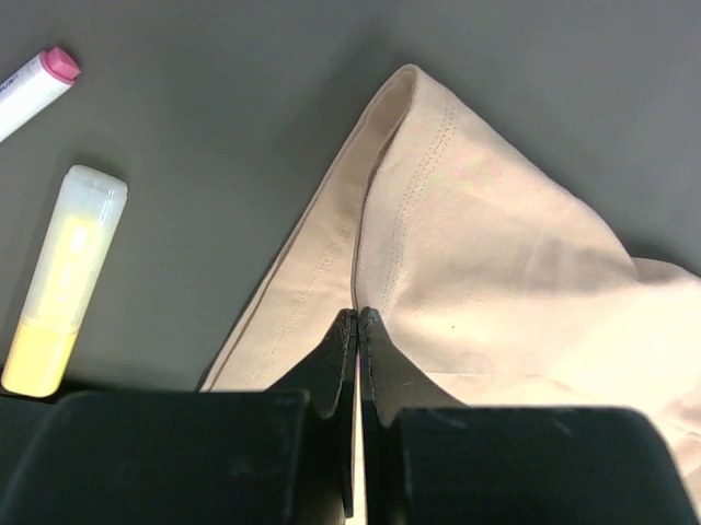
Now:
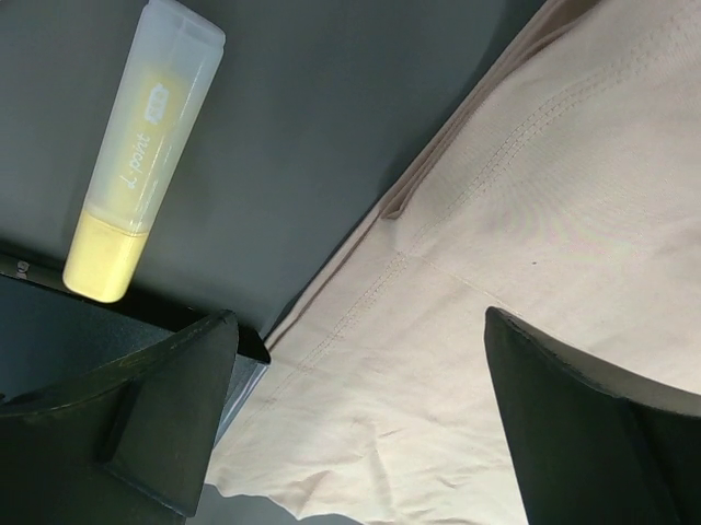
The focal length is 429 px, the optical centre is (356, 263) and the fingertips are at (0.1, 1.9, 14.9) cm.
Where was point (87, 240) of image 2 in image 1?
[24, 346]
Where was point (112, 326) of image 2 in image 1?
[48, 417]
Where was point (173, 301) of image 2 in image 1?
[103, 387]
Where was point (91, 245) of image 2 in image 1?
[28, 350]
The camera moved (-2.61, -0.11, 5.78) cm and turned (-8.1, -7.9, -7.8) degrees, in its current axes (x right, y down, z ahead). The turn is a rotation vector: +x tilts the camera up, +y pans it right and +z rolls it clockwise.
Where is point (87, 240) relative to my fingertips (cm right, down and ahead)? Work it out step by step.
Same point in image 1: (24, 346)
Lens distortion: small, but there's too little parallax to triangulate reliably
Depth by eye ≈ 15.7 cm
Right of the camera ≈ -10.0 cm
Down from the camera ≈ -0.9 cm
Offset = (right, down, depth) - fingertips = (-10.0, -0.9, 15.7) - (0.1, 1.9, 14.9) = (-10.1, -2.8, 0.8) cm
Between the fingers? no
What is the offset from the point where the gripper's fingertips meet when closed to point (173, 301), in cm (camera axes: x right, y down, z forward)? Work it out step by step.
Same point in image 1: (103, 387)
Lens distortion: small, but there's too little parallax to triangulate reliably
Depth by eye ≈ 19.8 cm
Right of the camera = (x - centre x) × depth / focal length = (173 - 356) × 19.8 / 429 = -8.4 cm
Down from the camera = (y - centre y) × depth / focal length = (301 - 263) × 19.8 / 429 = 1.8 cm
Offset = (right, down, depth) - fingertips = (-8.4, 1.8, 19.8) - (0.1, 1.9, 14.9) = (-8.5, -0.1, 4.9) cm
Between the fingers? no
